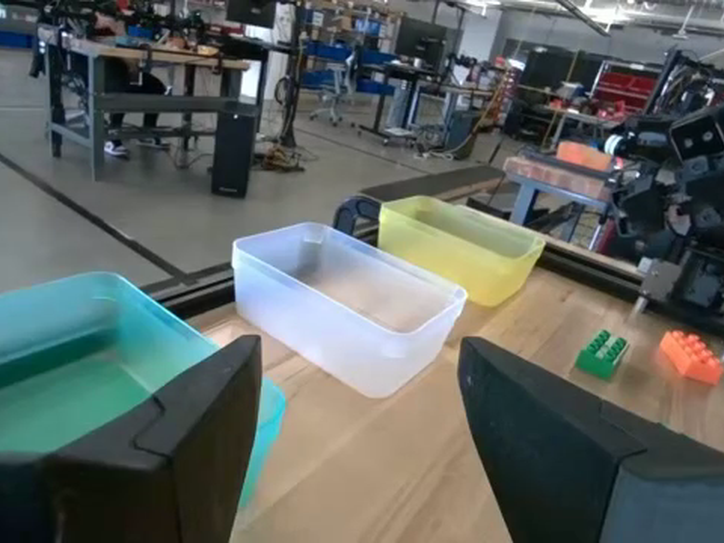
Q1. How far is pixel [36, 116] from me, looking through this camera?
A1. 415.0 centimetres

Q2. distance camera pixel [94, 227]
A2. 257.2 centimetres

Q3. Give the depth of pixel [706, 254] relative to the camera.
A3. 60.9 centimetres

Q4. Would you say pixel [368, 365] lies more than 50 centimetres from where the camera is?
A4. No

